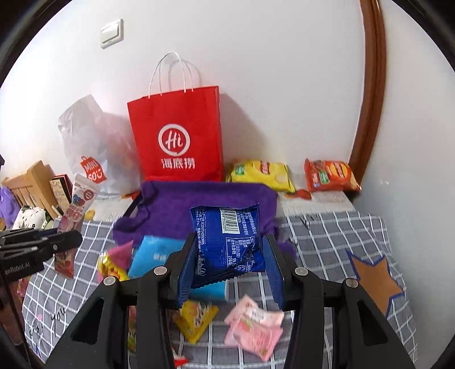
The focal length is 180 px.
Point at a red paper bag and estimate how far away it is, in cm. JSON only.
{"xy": [176, 126], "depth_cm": 37.6}
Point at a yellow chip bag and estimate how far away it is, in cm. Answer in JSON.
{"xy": [273, 174], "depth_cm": 48.0}
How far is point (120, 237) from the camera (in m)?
0.303
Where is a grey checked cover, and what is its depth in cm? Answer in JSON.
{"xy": [323, 237], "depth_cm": 33.3}
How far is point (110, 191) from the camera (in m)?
0.445
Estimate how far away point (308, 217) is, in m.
0.379
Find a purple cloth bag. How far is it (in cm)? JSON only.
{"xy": [163, 214], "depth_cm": 40.3}
